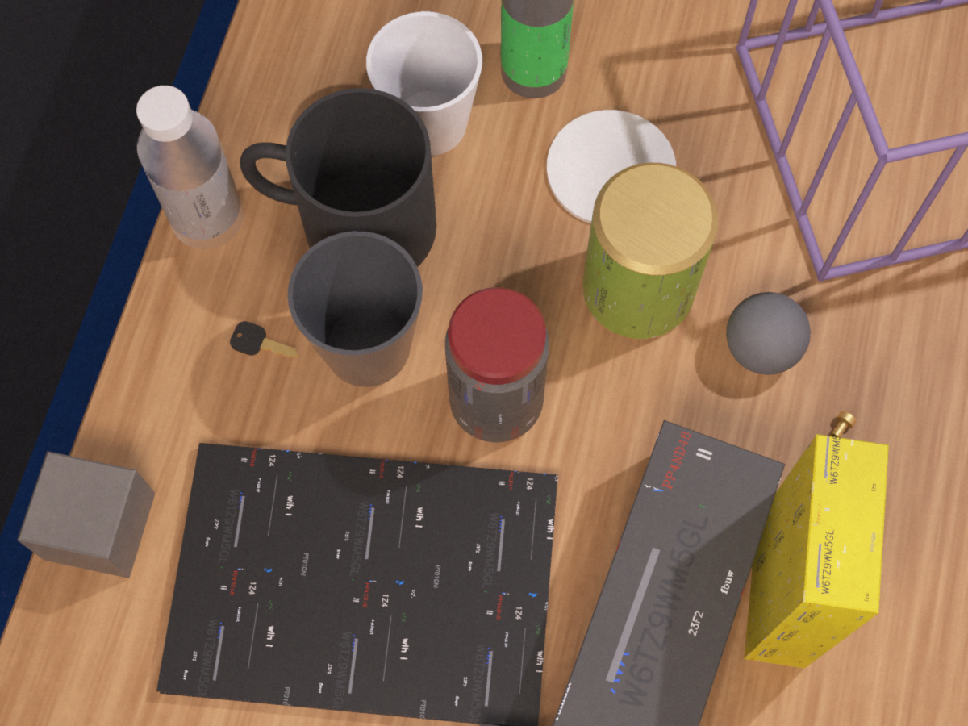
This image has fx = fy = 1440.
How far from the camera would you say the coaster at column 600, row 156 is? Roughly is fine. 39 inches.
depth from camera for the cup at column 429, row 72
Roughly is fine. 39 inches.
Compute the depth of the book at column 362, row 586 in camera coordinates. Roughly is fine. 34 inches.
